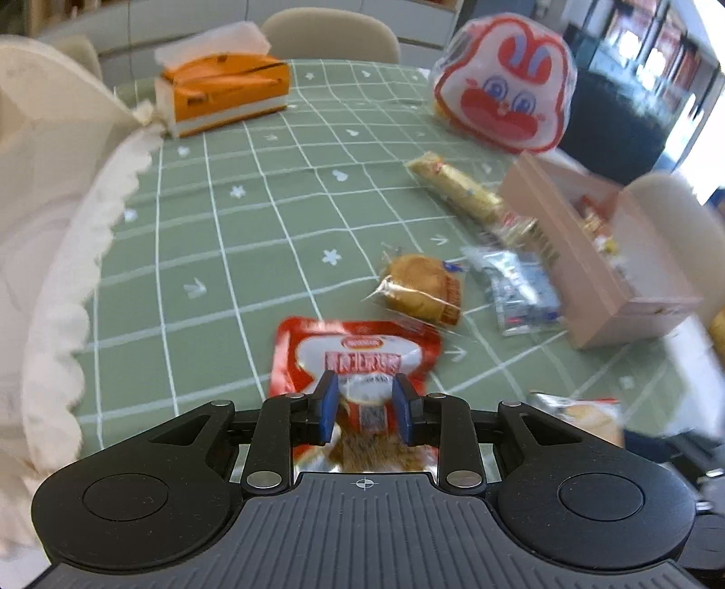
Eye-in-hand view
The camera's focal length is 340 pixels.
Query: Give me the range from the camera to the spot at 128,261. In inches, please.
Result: 8.2
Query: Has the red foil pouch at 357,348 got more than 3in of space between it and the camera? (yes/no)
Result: Yes
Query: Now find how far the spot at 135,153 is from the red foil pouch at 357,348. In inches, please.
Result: 12.5
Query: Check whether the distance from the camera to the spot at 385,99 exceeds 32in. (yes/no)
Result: No
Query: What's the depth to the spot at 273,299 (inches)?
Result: 8.5
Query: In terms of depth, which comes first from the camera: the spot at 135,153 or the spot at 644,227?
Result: spot at 135,153
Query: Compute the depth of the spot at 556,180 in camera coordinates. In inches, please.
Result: 13.1
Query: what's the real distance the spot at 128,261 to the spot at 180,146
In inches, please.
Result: 6.8
